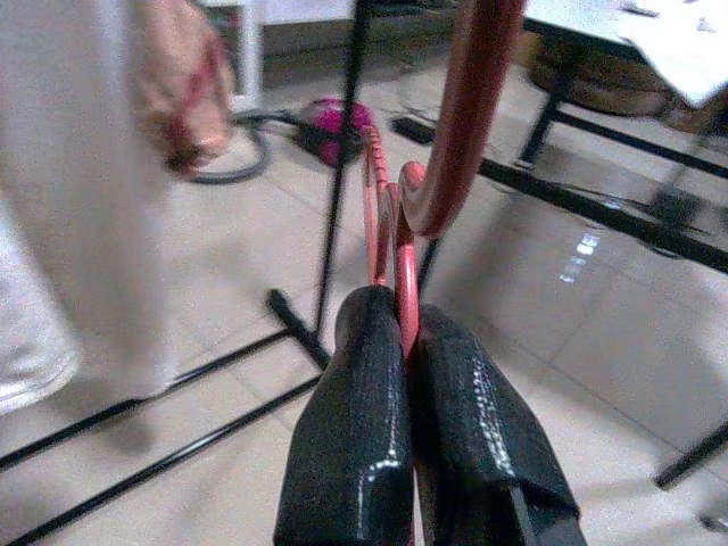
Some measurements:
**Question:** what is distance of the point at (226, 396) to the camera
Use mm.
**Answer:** Maybe 874 mm.

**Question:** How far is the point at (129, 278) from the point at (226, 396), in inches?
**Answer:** roughly 18.9 in

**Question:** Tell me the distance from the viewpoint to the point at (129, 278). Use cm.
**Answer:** Its depth is about 45.4 cm.

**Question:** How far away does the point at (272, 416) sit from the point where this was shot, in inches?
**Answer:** Somewhere near 33.6 in.

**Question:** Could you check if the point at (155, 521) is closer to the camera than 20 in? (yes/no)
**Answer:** No.

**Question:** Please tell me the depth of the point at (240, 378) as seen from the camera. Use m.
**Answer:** It's roughly 0.908 m from the lens.

